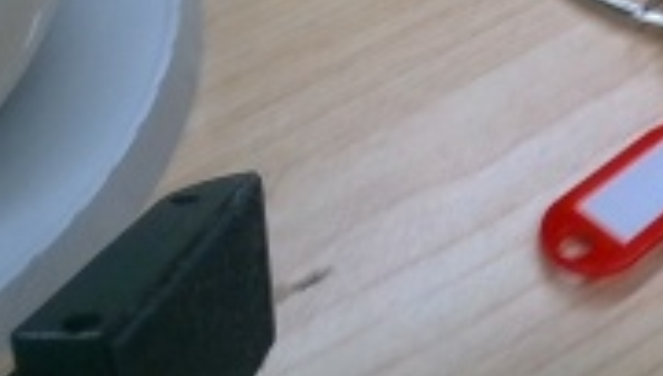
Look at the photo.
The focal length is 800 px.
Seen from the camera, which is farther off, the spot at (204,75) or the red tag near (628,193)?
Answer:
The spot at (204,75).
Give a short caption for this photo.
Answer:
Gripper's view of a wooden surface
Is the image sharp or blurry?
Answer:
Somewhat blurry, low resolution
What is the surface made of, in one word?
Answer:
Wood
